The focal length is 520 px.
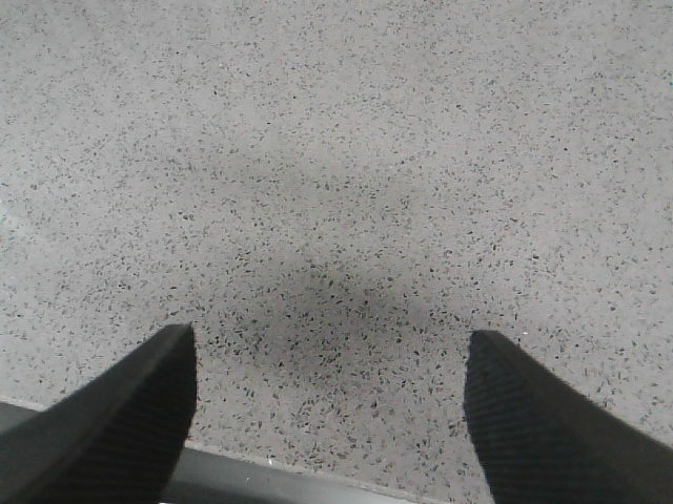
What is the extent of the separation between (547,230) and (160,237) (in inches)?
8.62

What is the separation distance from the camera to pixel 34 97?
1.140ft

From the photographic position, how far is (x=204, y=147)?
32.4 centimetres

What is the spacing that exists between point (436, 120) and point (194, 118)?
0.155 m

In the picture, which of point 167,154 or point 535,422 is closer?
point 535,422

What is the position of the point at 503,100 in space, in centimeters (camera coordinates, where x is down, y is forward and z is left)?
(-8.8, 32.8, -10.7)

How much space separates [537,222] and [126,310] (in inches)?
9.14

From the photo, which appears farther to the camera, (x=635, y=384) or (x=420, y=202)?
(x=420, y=202)

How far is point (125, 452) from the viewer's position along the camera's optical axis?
0.075 m

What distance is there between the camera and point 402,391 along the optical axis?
0.844 ft

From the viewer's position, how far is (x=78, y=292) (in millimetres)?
288

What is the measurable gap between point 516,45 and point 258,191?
198 mm

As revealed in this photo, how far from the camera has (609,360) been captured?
259 mm

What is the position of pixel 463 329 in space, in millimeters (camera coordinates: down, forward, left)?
(46, 268, -67)

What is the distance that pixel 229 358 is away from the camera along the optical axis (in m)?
0.269

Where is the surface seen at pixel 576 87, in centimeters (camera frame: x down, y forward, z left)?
(-9.6, 32.9, -15.4)

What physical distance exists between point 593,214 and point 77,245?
11.56 inches

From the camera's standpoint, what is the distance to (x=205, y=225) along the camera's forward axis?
301mm

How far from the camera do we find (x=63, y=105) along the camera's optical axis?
1.126ft

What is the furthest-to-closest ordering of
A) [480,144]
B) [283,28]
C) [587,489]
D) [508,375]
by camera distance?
[283,28]
[480,144]
[508,375]
[587,489]

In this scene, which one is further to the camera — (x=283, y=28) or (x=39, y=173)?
(x=283, y=28)

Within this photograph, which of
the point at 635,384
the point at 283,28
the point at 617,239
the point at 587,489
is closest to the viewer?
the point at 587,489

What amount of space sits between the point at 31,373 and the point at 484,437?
254mm
